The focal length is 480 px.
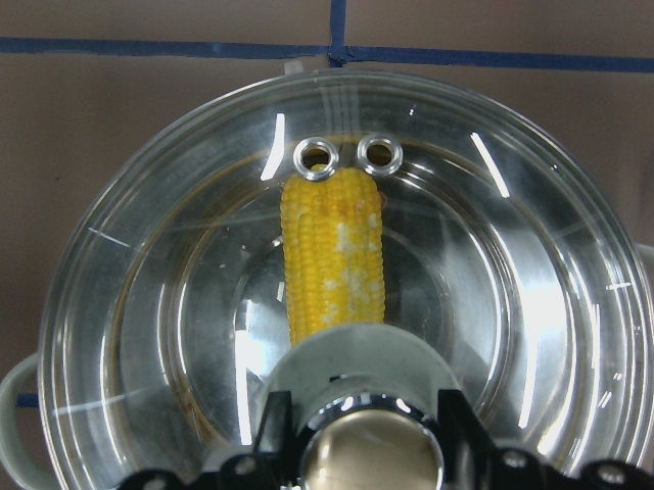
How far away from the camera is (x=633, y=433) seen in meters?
0.19

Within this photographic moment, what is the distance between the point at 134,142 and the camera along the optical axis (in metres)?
0.32

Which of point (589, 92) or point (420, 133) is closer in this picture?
point (420, 133)

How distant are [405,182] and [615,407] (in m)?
0.13

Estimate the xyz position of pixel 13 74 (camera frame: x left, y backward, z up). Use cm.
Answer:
(20.7, -31.0, 11.3)

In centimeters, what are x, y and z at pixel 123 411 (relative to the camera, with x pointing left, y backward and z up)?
(8.5, -19.6, -6.9)

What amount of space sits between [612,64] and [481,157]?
198 millimetres

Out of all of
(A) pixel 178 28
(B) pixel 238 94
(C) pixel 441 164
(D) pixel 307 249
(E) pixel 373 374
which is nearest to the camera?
(E) pixel 373 374

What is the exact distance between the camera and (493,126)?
18.5cm

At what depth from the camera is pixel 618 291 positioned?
18.5cm

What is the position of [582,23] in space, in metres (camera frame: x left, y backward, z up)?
(-0.169, -0.315, 0.148)

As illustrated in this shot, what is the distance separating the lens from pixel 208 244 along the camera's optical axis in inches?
8.85

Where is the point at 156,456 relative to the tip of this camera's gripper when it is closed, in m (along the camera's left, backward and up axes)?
(0.086, -0.046, -0.034)

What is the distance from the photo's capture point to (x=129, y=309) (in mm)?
195

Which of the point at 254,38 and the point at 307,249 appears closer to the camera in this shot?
the point at 307,249

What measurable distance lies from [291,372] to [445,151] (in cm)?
11.0

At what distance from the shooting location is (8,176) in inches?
12.40

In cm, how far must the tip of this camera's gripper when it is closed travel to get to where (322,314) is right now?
7.3

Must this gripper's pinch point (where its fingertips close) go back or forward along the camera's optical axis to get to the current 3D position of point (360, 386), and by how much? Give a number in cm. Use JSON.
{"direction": "back", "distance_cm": 2.7}

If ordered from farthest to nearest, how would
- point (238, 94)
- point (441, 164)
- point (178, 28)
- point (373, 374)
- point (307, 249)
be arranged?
point (178, 28), point (307, 249), point (441, 164), point (238, 94), point (373, 374)

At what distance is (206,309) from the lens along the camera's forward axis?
23.9 cm

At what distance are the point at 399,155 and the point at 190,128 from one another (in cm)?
8.3

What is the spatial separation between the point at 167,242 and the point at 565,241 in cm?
16.3

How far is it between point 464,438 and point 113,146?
0.28 meters

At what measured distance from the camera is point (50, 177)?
0.32 metres

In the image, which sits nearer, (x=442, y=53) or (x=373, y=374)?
(x=373, y=374)

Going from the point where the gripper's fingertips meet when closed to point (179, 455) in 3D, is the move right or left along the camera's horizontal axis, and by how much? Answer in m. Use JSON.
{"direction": "left", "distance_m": 0.080}
